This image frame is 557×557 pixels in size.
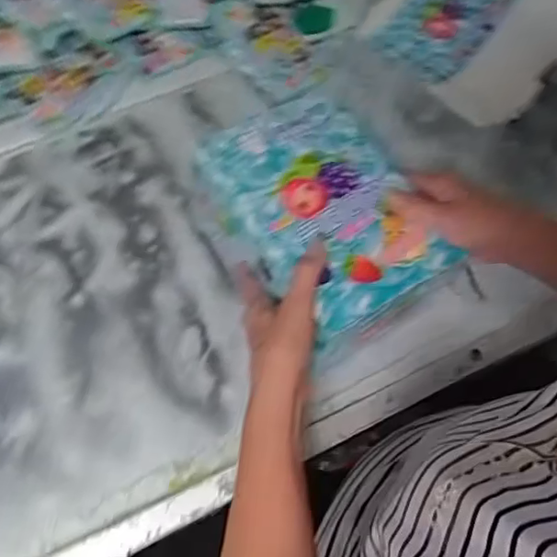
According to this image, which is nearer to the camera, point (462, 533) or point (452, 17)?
point (462, 533)

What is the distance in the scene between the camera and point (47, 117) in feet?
2.143

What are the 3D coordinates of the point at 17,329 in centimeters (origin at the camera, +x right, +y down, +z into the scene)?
(-25.7, 5.0, 56.4)

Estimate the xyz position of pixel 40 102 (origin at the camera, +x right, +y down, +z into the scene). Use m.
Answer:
(-0.272, -0.201, 0.657)

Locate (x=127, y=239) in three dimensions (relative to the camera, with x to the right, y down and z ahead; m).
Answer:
(-0.160, -0.041, 0.606)

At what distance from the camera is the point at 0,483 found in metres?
0.495

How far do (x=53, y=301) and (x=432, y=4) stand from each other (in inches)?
23.01

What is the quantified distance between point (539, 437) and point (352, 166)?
0.917 ft

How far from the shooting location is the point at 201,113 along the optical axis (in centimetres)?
68.2

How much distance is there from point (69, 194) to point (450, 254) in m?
0.407

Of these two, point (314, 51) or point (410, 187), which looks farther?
point (314, 51)

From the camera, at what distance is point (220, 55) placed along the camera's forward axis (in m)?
0.688

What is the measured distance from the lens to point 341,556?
0.454 m

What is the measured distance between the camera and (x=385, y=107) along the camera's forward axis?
69.4 cm

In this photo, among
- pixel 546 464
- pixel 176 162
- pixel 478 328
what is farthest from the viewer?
pixel 176 162

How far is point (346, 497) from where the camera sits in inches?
19.23

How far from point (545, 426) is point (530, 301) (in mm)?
270

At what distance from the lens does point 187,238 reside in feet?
1.941

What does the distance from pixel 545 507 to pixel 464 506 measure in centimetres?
3.6

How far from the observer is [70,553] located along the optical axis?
1.567 ft

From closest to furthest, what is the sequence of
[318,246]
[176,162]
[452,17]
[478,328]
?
[318,246] < [478,328] < [176,162] < [452,17]

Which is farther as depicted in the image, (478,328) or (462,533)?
(478,328)

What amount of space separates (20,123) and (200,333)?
1.054ft
